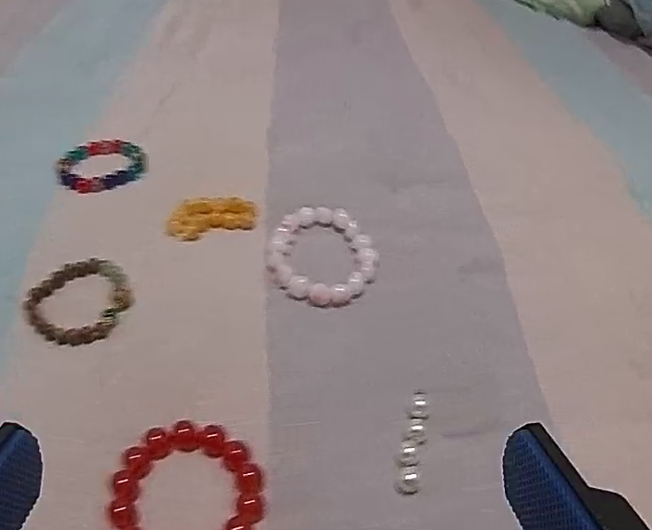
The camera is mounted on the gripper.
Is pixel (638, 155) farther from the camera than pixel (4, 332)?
Yep.
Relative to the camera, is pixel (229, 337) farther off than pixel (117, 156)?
Nope.
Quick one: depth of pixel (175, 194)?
Around 37.5 cm.
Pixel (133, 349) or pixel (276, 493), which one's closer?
Pixel (276, 493).
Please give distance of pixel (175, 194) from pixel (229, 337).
Around 12.5 cm.
